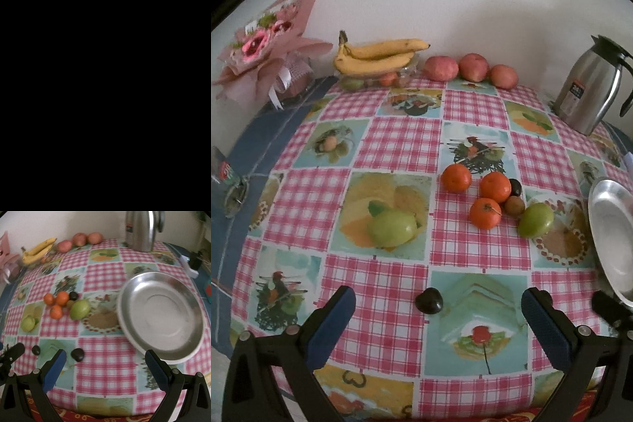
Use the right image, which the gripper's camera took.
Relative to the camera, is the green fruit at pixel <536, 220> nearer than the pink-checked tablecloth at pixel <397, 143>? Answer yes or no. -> Yes.
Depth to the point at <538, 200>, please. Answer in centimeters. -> 25.3 cm.
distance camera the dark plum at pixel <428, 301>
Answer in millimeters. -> 179 mm.
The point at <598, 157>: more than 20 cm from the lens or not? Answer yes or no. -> Yes.
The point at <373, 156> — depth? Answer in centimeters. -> 28.7 cm.
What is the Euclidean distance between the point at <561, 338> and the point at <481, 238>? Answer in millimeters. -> 176 mm.
